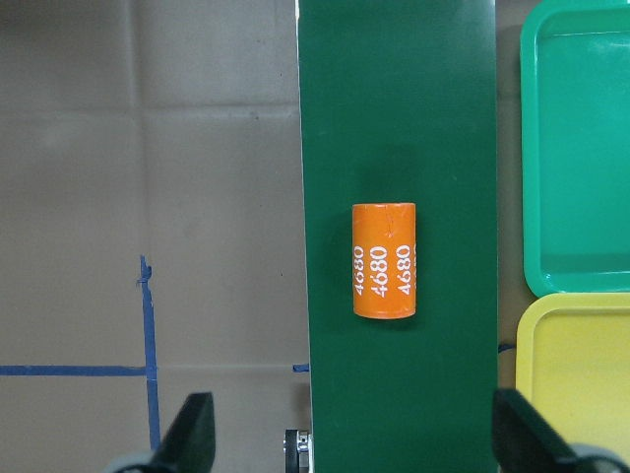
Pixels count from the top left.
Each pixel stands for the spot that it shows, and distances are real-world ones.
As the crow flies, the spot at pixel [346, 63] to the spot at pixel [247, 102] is 11.7 centimeters.
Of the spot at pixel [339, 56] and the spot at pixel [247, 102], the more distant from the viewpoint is the spot at pixel [247, 102].
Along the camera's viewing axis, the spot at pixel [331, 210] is 35.2 centimeters out.
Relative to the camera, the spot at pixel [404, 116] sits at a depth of 34.6 centimeters.
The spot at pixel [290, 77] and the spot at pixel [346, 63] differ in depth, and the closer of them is the spot at pixel [346, 63].
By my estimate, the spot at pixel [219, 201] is 42.8 centimeters from the camera.
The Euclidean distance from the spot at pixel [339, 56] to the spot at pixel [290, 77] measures 8.5 centimeters.
